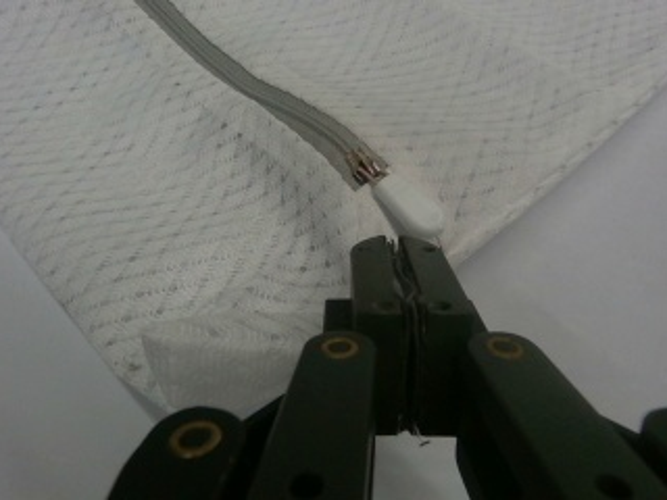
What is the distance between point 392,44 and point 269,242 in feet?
0.317

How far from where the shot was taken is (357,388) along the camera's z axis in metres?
0.062

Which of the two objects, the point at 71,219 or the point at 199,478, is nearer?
the point at 199,478

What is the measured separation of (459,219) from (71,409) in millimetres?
121

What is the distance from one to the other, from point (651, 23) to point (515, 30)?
0.052 metres

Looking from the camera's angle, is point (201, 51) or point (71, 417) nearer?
point (71, 417)

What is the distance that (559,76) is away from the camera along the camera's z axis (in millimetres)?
161

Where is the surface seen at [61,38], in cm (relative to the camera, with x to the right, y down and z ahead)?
(-10.4, -8.2, 17.8)

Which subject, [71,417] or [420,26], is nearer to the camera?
[71,417]

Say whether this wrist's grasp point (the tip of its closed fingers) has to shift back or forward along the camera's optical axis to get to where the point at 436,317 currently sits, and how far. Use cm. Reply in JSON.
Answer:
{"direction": "back", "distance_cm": 3.8}

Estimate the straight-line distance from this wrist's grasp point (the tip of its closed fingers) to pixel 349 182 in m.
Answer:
0.030

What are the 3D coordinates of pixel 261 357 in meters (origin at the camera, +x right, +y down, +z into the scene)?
(-0.016, 0.023, 0.100)

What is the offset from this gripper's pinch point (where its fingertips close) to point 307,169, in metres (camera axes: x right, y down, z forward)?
(-0.021, -0.030, 0.020)

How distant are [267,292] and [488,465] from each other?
69 millimetres

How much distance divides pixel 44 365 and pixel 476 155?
0.473 feet

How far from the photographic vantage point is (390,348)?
0.249ft

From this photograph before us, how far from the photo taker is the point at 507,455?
0.180 feet

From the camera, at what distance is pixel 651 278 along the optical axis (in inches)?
5.25

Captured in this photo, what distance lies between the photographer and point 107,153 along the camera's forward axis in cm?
15.8

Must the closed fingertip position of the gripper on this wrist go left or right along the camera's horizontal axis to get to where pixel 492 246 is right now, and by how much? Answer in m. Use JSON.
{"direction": "right", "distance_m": 0.032}

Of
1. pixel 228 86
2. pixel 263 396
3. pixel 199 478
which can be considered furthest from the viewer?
pixel 228 86

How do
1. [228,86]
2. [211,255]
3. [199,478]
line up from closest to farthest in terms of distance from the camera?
[199,478]
[211,255]
[228,86]

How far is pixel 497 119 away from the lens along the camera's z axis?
0.154 m

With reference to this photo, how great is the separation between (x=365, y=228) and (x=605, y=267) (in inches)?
3.04

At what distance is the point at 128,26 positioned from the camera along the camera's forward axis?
17.7cm

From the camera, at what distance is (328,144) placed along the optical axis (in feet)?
0.435

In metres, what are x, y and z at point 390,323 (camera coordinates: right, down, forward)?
(0.010, 0.012, 0.075)
